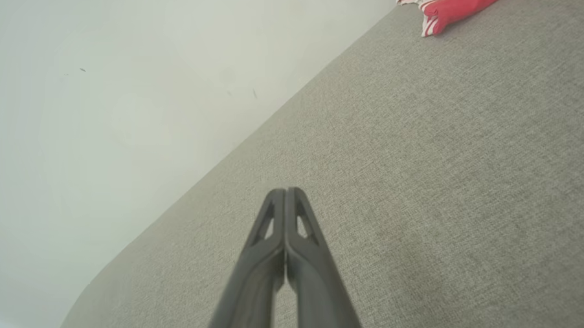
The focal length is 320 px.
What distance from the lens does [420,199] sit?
0.186 m

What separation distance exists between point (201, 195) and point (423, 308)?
336mm

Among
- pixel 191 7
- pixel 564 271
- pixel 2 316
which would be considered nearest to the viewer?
pixel 564 271

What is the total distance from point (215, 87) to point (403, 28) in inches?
15.31

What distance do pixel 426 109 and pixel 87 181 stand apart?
744mm

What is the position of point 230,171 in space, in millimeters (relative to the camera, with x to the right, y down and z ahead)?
(-78, 10, 404)

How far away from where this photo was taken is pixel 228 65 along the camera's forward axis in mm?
611

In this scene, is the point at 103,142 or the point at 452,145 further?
the point at 103,142

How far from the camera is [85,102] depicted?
2.064 feet

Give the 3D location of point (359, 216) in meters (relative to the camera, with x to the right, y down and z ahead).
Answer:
(0.044, 0.035, 0.208)

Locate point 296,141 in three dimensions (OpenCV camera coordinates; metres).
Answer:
(0.004, -0.023, 0.334)

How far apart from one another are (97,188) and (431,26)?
740 mm

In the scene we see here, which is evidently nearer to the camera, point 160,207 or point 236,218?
point 236,218

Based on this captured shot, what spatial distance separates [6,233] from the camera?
2.549 feet

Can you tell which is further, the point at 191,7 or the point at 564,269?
the point at 191,7

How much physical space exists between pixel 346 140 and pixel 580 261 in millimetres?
176

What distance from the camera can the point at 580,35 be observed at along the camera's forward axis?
183 mm

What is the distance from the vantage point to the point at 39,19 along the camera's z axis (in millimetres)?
552

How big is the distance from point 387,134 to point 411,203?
0.069 meters

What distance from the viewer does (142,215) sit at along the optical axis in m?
0.771

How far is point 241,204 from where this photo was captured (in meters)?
0.324

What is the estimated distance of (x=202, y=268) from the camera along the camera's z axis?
0.295m

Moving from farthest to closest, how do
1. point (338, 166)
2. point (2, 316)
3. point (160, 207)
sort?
point (2, 316) → point (160, 207) → point (338, 166)
